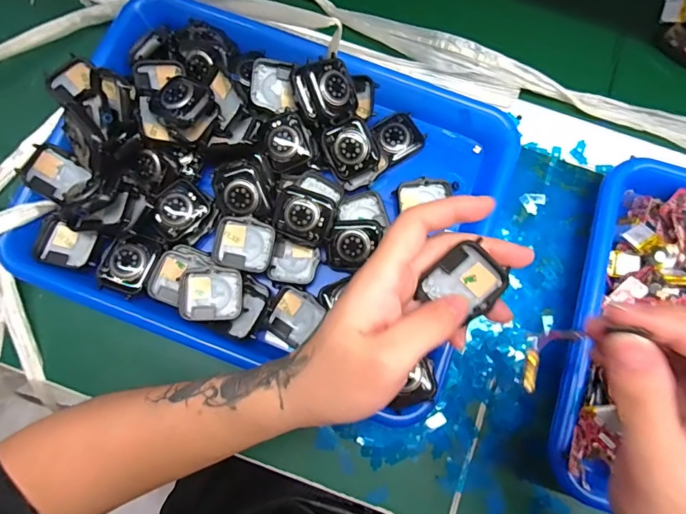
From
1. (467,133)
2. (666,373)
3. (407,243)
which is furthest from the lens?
(467,133)

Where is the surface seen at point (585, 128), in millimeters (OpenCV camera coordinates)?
(205, -109, 366)

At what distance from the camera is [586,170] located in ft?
1.179

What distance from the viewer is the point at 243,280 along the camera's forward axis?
311 mm

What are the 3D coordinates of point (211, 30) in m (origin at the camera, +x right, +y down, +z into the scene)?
(-0.105, -0.181, 0.347)

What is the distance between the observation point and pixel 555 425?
0.962 feet

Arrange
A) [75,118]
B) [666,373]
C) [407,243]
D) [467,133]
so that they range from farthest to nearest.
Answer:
[467,133] → [75,118] → [407,243] → [666,373]

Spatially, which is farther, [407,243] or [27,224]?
[27,224]

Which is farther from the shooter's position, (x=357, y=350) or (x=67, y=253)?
(x=67, y=253)

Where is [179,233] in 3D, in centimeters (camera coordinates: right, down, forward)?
(-12.0, -1.7, 31.8)

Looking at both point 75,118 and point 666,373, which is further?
point 75,118

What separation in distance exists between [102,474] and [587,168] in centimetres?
40.9

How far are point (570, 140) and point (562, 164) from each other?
0.022 metres

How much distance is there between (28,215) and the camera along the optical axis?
0.316 m

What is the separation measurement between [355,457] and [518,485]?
119mm

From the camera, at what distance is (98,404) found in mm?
273

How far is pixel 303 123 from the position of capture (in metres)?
0.329

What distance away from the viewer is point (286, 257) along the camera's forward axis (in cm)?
33.4

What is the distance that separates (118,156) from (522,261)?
0.283 metres

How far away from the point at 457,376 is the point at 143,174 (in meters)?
0.279

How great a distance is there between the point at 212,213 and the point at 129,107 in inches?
3.62

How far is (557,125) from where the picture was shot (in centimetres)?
36.6

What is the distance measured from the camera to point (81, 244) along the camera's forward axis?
0.321m
